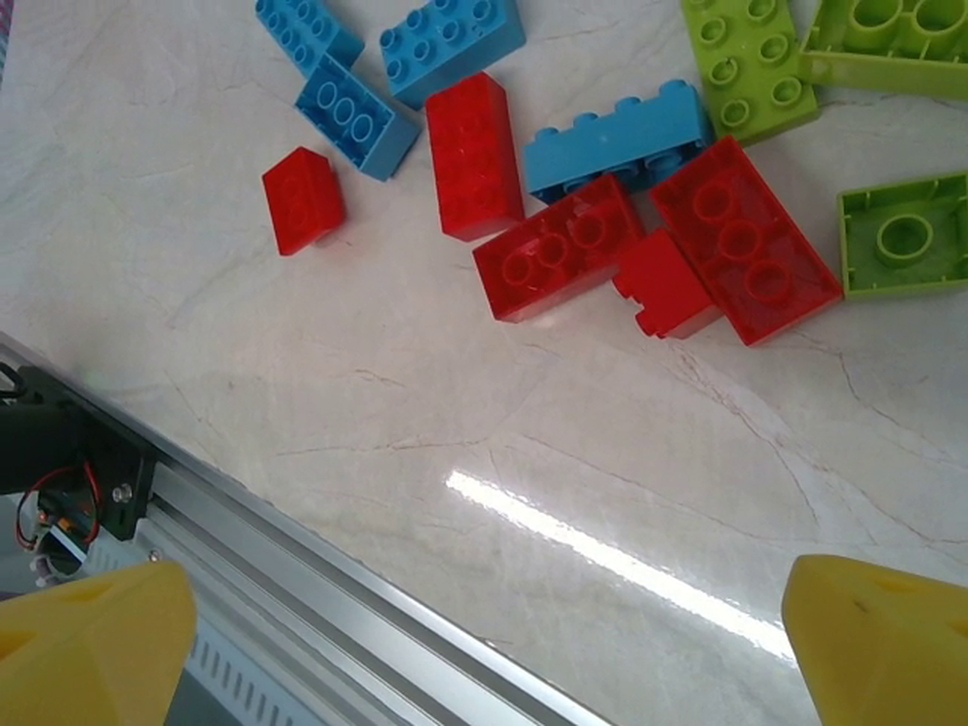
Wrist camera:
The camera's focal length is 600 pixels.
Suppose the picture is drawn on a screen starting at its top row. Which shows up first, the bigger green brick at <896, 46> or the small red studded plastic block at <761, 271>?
The bigger green brick

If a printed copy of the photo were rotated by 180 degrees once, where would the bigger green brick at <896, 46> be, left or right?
Left

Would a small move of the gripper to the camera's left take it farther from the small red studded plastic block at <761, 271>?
Yes

